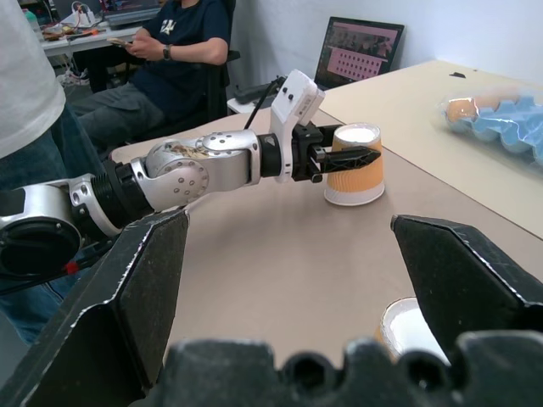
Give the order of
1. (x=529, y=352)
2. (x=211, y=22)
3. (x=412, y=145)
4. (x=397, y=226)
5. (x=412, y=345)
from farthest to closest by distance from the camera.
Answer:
(x=211, y=22), (x=412, y=145), (x=412, y=345), (x=397, y=226), (x=529, y=352)

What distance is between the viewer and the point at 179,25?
1.325 metres

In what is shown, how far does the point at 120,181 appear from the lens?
0.308 metres

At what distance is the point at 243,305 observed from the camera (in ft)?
1.036

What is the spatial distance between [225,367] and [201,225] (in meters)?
0.375

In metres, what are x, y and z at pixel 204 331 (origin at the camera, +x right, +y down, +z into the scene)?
(-0.055, 0.117, 0.296)

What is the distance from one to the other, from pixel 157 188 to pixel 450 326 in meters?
0.280

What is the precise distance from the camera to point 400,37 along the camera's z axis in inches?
36.38

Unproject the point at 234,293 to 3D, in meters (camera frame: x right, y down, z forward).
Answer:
(-0.031, 0.091, 0.328)

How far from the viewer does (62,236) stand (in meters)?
0.278

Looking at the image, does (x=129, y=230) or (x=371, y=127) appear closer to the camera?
(x=129, y=230)

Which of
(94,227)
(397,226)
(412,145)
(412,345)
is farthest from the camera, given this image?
(412,145)

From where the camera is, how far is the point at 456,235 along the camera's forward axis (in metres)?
0.074

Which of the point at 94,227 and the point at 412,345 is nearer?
the point at 412,345

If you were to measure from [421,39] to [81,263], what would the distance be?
94.0 cm

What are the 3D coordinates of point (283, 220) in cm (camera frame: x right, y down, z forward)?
(2.1, 2.4, 40.7)

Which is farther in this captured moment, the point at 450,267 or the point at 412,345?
the point at 412,345

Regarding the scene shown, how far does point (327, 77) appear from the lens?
3.704 ft

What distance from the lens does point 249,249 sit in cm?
37.5

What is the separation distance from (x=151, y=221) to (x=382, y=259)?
30.9cm

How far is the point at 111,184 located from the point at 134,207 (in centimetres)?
2.9

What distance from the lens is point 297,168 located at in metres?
0.362

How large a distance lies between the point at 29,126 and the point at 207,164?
44.8 centimetres
